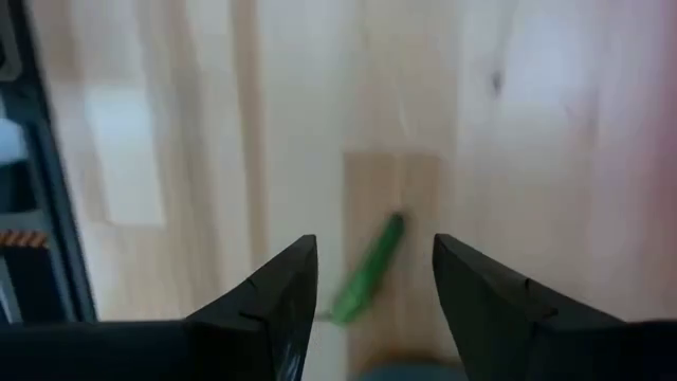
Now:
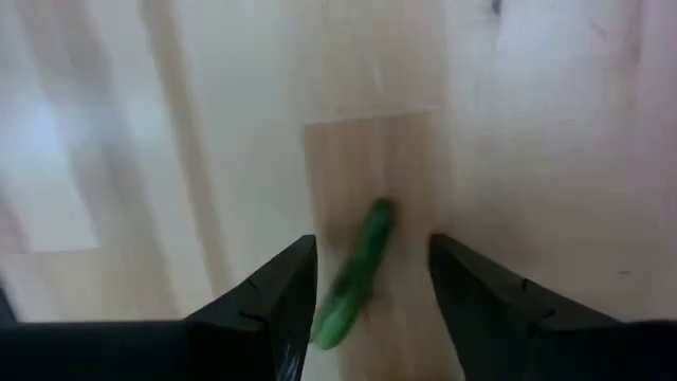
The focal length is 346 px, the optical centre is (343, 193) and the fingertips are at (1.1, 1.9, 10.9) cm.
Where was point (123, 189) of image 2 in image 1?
[194, 182]
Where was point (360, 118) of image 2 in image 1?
[387, 152]
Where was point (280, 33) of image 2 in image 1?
[336, 81]
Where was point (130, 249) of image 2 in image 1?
[191, 231]
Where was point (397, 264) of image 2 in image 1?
[403, 263]
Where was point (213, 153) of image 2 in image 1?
[270, 163]
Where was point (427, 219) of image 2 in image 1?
[430, 231]
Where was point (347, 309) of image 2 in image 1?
[362, 295]
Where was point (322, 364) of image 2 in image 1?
[332, 338]
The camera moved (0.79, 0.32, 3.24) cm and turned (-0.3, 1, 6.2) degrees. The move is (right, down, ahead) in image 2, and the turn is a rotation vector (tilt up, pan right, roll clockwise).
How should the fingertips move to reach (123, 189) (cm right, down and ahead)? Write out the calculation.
In image 1: (194, 182)
Lens distortion: small
Without the rotation = (194, 182) rotated by (0.3, -1, -6.2) degrees = (186, 197)
Disparity in x = 186 − 123 = 63 px
Pixels from centre = 186 − 343 = -157 px
Depth = (focal length × move right − pixels from centre × move ahead) / disparity = (346 × 0.79 − (-157) × 3.24) / 63 = (273.34 − (-508.68)) / 63 = 782.02 / 63 = 12.4 cm
Right of the camera = (x − centre x) × depth / focal length = (123 − 343) × 12.4 / 346 = -7.9 cm
Down from the camera = (y − centre y) × depth / focal length = (189 − 193) × 12.4 / 346 = -0.1 cm
From the fingertips = (right, down, depth) − fingertips = (-7.9, -0.1, 12.4) − (1.1, 1.9, 10.9) = (-9.0, -2.0, 1.5) cm
If I closed now, would that point be between the fingertips? no
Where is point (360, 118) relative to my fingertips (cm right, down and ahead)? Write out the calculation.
In image 1: (387, 152)
Lens distortion: small
Without the rotation = (387, 152) rotated by (0.3, -1, -6.2) degrees = (376, 146)
Disparity in y = 146 − 118 = 28 px
Pixels from centre = 146 − 193 = -47 px
Depth = (focal length × move down − pixels from centre × move ahead) / disparity = (346 × 0.32 − (-47) × 3.24) / 28 = (110.72 − (-152.28)) / 28 = 263 / 28 = 9.4 cm
Right of the camera = (x − centre x) × depth / focal length = (360 − 343) × 9.4 / 346 = 0.5 cm
Down from the camera = (y − centre y) × depth / focal length = (118 − 193) × 9.4 / 346 = -2.0 cm
From the fingertips = (right, down, depth) − fingertips = (0.5, -2.0, 9.4) − (1.1, 1.9, 10.9) = (-0.6, -3.9, -1.5) cm
If I closed now, would that point be between the fingertips? no
